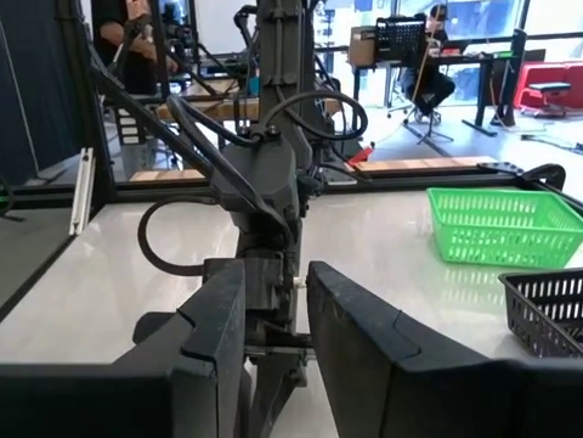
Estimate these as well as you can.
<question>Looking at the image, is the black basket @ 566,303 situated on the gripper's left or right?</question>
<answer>Hmm, right.</answer>
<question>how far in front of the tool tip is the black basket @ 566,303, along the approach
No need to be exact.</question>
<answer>The black basket @ 566,303: 0.21 m.</answer>
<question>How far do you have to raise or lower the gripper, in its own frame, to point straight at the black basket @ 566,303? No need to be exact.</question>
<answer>I'd say 0.14 m down.</answer>
